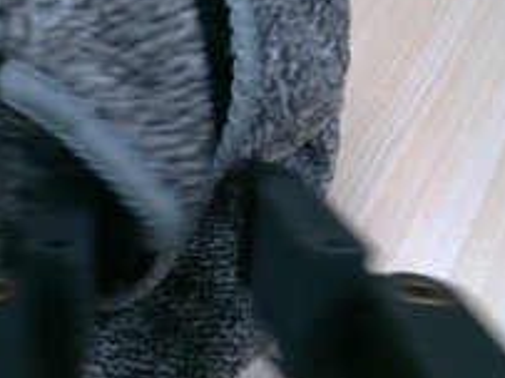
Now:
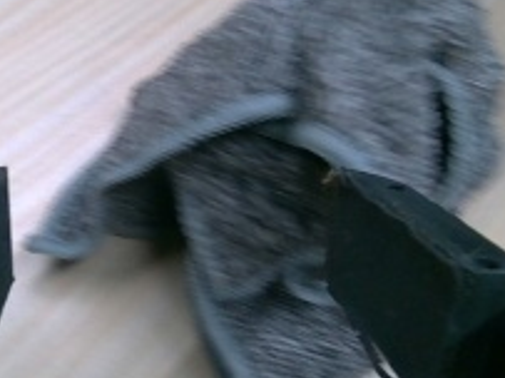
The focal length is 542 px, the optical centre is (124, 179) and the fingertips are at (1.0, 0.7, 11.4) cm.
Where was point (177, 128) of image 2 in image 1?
out of view
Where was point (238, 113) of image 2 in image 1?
out of view
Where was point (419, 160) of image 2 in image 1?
[187, 95]
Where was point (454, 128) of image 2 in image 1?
[235, 36]
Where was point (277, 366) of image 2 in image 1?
out of view
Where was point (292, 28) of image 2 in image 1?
out of view
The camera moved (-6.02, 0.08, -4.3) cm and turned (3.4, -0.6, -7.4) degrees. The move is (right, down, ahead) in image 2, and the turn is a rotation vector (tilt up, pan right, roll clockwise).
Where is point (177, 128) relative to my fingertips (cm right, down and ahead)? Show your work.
Same point in image 1: out of view, so can't triangulate
Depth by eye ≈ 14.5 cm
Right of the camera = (x − centre x) × depth / focal length = (177 − 124) × 14.5 / 542 = 1.4 cm
Down from the camera = (y − centre y) × depth / focal length = (128 − 179) × 14.5 / 542 = -1.4 cm
Offset = (right, down, depth) − fingertips = (1.4, -1.4, 14.5) − (1.0, 0.7, 11.4) = (0.4, -2.1, 3.1) cm
Between the fingers? no
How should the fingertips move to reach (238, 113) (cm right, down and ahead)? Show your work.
Same point in image 1: out of view, so can't triangulate
Depth by eye ≈ 13.4 cm
Right of the camera = (x − centre x) × depth / focal length = (238 − 124) × 13.4 / 542 = 2.8 cm
Down from the camera = (y − centre y) × depth / focal length = (113 − 179) × 13.4 / 542 = -1.6 cm
Offset = (right, down, depth) − fingertips = (2.8, -1.6, 13.4) − (1.0, 0.7, 11.4) = (1.8, -2.3, 2.0) cm
Between the fingers? no
